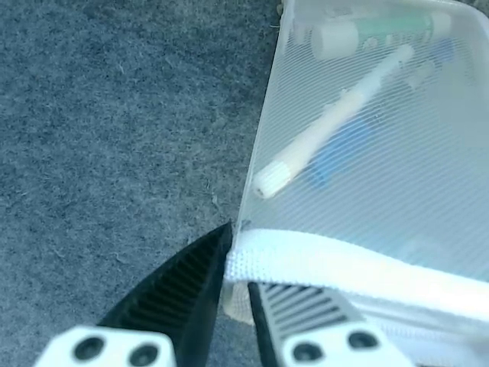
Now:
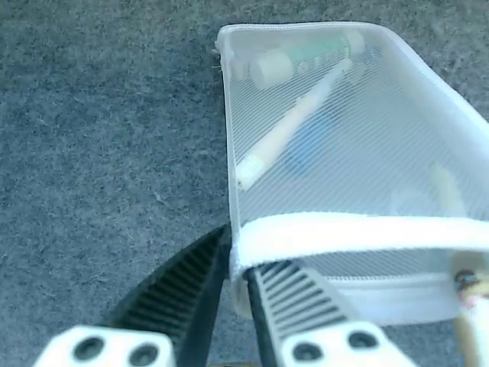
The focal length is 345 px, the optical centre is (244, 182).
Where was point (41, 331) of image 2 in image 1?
[34, 287]
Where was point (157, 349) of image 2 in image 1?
on the gripper
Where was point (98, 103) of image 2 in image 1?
[188, 73]
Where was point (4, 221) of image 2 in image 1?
[37, 157]
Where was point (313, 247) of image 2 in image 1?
moved
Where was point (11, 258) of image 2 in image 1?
[30, 200]
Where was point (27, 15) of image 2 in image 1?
out of view
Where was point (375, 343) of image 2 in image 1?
on the gripper
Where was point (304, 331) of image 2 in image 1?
on the gripper
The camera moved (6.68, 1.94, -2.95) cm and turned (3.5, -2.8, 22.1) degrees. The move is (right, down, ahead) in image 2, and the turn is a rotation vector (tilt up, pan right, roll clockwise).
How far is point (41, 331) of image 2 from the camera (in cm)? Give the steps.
Match in image 1: (34, 287)
Lens distortion: small
Corrected for the turn = (34, 287) rotated by (-3.5, 2.8, -22.1) degrees = (109, 376)
Shift in x = 109 − 41 = 68 px
Pixels from centre = 109 − 244 = -135 px
Depth = (focal length × move right − pixels from centre × move ahead) ÷ shift = (345 × 6.68 − (-135) × (-2.95)) ÷ 68 = (2304.6 − 398.25) ÷ 68 = 1906.35 ÷ 68 = 28.0 cm
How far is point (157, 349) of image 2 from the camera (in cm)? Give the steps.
Match in image 1: it moves with the camera, so can't triangulate
Depth by eye ≈ 7.3 cm
